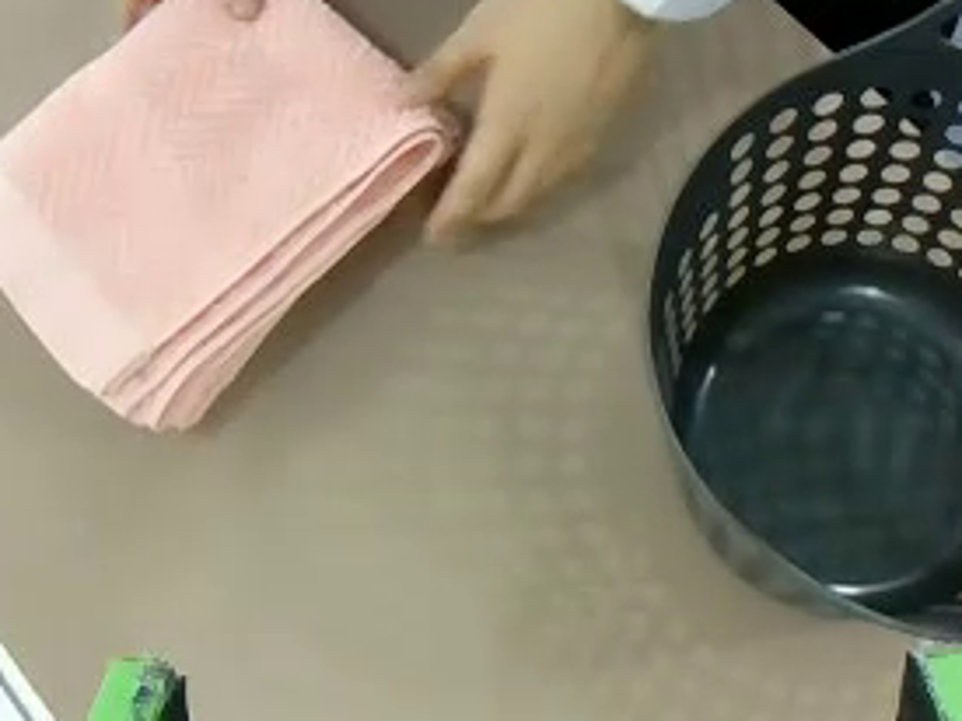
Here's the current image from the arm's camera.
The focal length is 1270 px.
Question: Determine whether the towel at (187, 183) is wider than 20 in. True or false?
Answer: false

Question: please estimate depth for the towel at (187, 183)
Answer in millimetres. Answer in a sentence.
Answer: The towel at (187, 183) is at a depth of 672 mm.

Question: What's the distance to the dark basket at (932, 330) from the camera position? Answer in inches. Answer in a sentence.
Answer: Along the camera's viewing axis, the dark basket at (932, 330) is 26.6 in out.

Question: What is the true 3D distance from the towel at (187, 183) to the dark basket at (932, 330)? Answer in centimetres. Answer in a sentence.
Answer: The towel at (187, 183) and the dark basket at (932, 330) are 41.8 cm apart.

